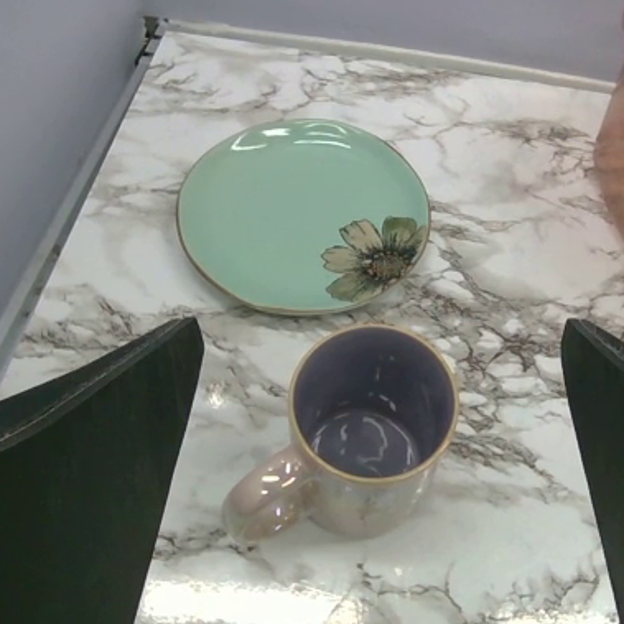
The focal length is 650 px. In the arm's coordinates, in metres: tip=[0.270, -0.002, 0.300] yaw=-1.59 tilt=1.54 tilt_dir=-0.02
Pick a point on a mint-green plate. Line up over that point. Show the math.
Mint-green plate: at (302, 214)
Where the gripper would land: (334, 591)
Gap right in the image ≈ -0.045 m
Gap up in the image ≈ 0.273 m
Image right, in the arm's axes = (cos(yaw), sin(yaw)) = (cos(-1.59), sin(-1.59)) = (-0.019, -1.000)
Image up, in the arm's axes = (-sin(yaw), cos(yaw)) = (1.000, -0.019)
Move = gap right * image right + gap up * image up = -0.045 * (-0.019, -1.000) + 0.273 * (1.000, -0.019) = (0.274, 0.040) m
New position = tip + move = (0.270, -0.002) + (0.274, 0.040) = (0.544, 0.038) m
Distance to move = sqrt(0.274^2 + 0.040^2) = 0.277 m
Lined up to begin with (within 0.02 m)? 0.277 >= 0.02, so no
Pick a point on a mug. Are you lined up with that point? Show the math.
Mug: at (372, 404)
Where the gripper would land: (334, 591)
Gap right in the image ≈ 0.014 m
Gap up in the image ≈ 0.092 m
Image right, in the arm's axes = (cos(yaw), sin(yaw)) = (cos(-1.59), sin(-1.59)) = (-0.019, -1.000)
Image up, in the arm's axes = (-sin(yaw), cos(yaw)) = (1.000, -0.019)
Move = gap right * image right + gap up * image up = 0.014 * (-0.019, -1.000) + 0.092 * (1.000, -0.019) = (0.092, -0.016) m
New position = tip + move = (0.270, -0.002) + (0.092, -0.016) = (0.362, -0.018) m
Distance to move = sqrt(0.092^2 + (-0.016)^2) = 0.093 m
Lined up (within 0.02 m)? 0.093 >= 0.02, so no
